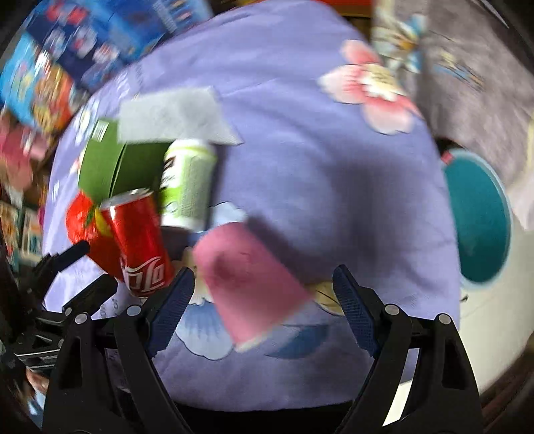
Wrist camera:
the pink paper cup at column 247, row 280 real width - 0.056 meters
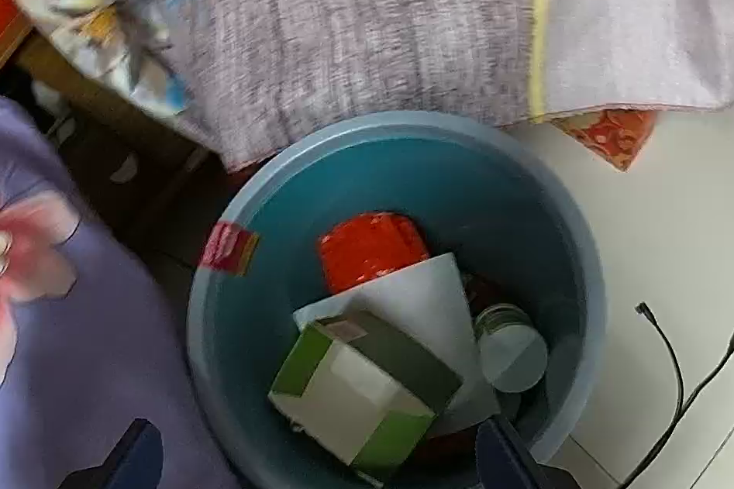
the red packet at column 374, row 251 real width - 0.049 meters
